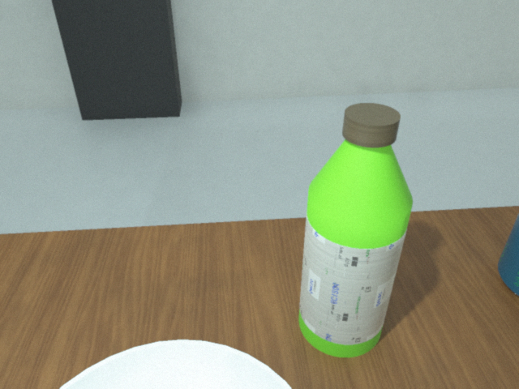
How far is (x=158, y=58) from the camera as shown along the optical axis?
8.074 ft

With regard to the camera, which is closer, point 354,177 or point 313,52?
point 354,177

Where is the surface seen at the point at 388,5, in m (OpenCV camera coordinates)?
(0.784, -1.155, 2.648)

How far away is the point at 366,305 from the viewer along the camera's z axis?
0.921 feet

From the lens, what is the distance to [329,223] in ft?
0.824

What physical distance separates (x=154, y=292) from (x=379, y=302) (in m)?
0.184

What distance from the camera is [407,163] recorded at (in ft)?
7.260

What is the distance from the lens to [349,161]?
242 mm

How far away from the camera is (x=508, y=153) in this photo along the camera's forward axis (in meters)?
2.292

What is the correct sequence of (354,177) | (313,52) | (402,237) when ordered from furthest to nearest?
1. (313,52)
2. (402,237)
3. (354,177)

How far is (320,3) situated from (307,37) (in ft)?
0.681

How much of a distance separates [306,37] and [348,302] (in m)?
2.657

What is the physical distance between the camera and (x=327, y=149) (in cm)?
233.3

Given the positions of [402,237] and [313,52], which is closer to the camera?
[402,237]

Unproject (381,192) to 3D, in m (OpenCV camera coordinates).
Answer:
(0.067, -0.001, 0.240)

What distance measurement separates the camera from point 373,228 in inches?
9.56

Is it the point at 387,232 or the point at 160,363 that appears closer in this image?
the point at 387,232

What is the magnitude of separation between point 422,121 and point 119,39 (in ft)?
5.944

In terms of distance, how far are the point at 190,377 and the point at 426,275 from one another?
22.1 cm

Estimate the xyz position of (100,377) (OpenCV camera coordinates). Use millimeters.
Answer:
(-93, 107, 255)

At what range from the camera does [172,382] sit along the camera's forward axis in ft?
0.885

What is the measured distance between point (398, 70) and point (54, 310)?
115.03 inches

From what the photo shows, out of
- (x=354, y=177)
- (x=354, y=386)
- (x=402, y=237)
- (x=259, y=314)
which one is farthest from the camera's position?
(x=259, y=314)
